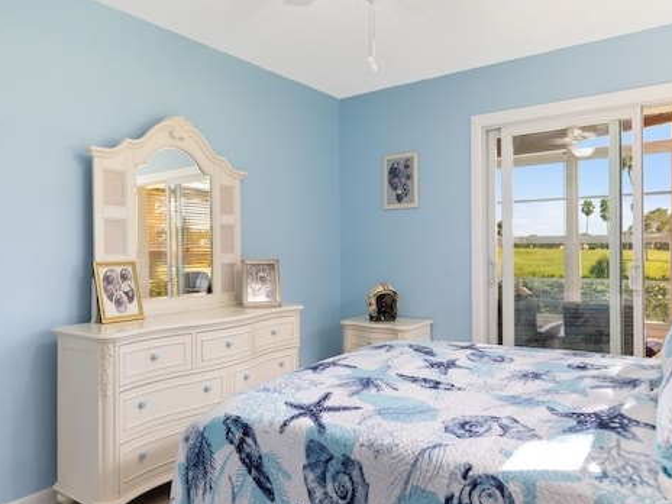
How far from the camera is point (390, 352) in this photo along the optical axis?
2117mm

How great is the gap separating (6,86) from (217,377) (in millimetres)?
1685

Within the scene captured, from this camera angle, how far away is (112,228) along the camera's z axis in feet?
8.40

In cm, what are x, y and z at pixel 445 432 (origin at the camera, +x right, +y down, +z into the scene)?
(28, 46, 120)

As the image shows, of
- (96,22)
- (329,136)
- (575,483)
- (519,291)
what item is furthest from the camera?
(329,136)

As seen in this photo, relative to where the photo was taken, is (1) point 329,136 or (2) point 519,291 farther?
(1) point 329,136

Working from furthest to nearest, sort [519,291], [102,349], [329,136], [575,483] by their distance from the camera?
[329,136]
[519,291]
[102,349]
[575,483]

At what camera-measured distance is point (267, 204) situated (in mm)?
3511

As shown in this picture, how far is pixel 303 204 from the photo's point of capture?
3806mm

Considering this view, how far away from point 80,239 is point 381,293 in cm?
201

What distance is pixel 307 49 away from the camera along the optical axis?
3.11 m

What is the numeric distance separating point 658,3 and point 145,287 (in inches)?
124

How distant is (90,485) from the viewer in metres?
2.15

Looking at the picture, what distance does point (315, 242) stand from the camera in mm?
3899

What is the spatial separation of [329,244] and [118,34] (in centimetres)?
210

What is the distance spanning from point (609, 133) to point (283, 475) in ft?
9.45

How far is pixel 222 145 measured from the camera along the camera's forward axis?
10.5 ft

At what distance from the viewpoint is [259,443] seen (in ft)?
4.34

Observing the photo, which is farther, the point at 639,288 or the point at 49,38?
the point at 639,288

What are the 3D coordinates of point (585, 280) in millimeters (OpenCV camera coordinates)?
(1653, 187, 3077)

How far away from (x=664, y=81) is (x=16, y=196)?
3.49 meters

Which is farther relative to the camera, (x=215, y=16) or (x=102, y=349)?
(x=215, y=16)

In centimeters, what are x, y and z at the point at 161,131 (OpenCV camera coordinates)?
(-97, -68, 275)
